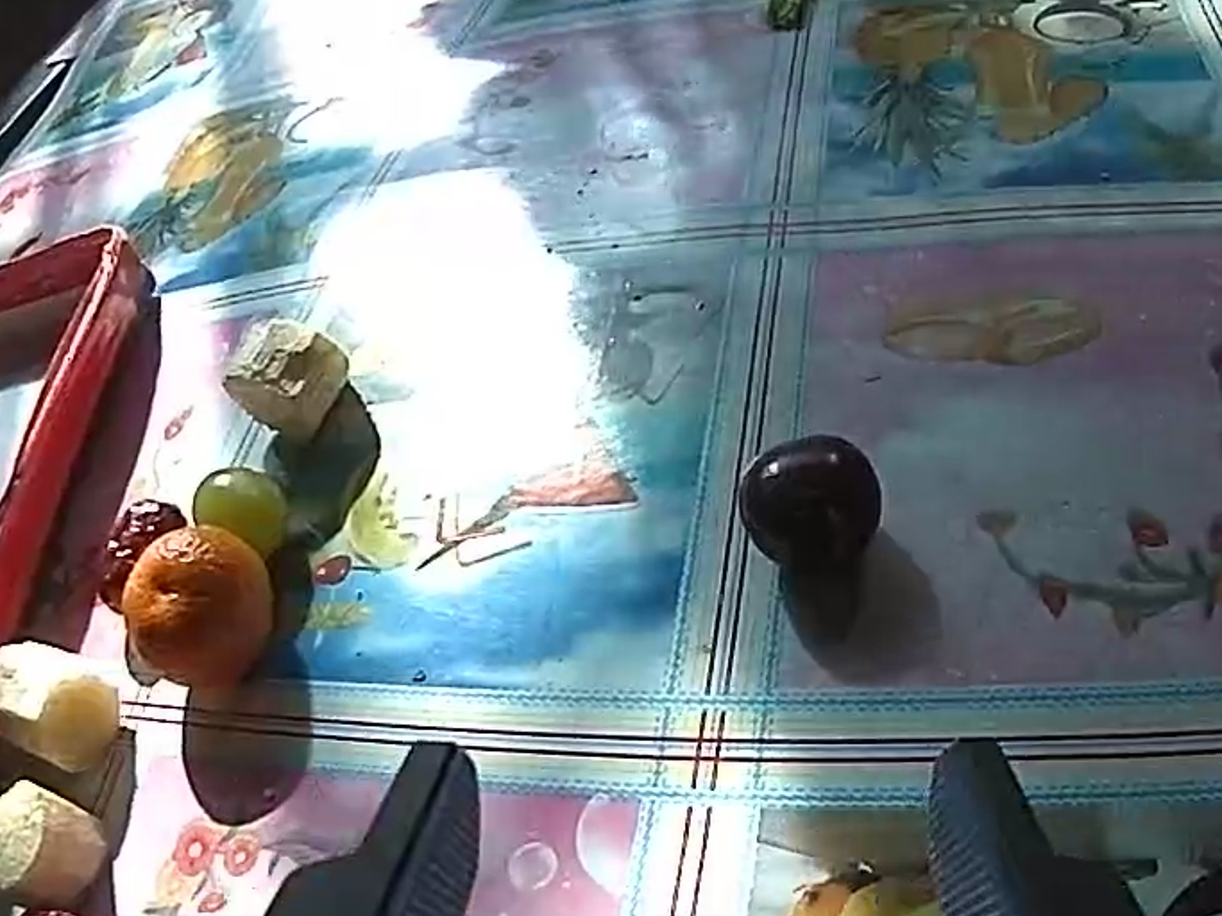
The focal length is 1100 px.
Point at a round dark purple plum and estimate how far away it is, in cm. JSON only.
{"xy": [804, 496], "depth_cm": 21.1}
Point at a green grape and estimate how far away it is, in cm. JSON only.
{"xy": [238, 503], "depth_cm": 25.0}
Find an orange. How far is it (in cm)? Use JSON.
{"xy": [197, 593], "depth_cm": 22.2}
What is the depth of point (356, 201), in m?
0.355
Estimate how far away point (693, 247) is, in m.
0.296
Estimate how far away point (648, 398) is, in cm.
26.5
